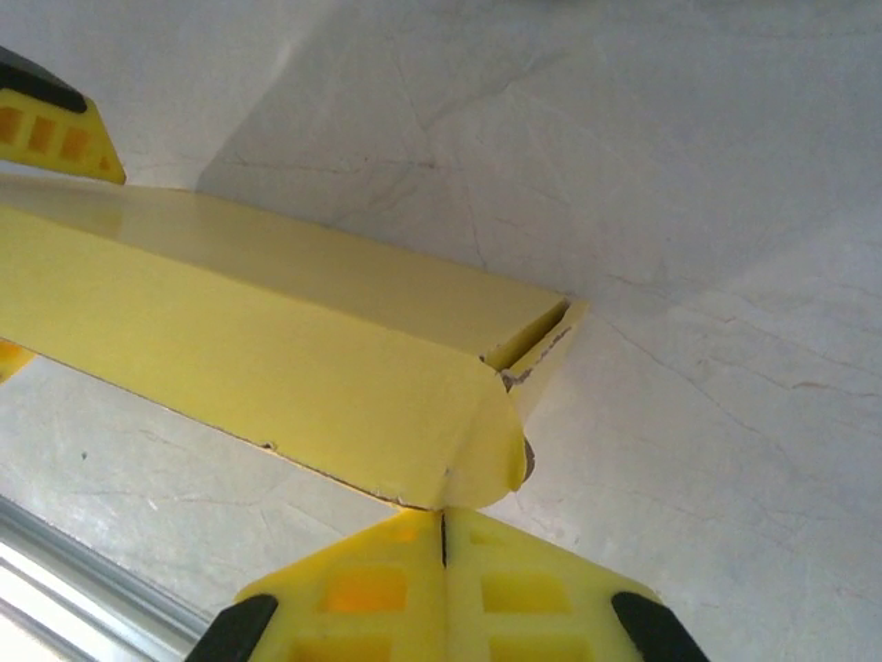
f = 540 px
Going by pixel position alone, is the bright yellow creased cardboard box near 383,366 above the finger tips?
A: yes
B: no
A: yes
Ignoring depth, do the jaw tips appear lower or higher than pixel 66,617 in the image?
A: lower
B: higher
B: higher
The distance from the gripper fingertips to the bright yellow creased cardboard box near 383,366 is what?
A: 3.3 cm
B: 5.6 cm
A: 3.3 cm
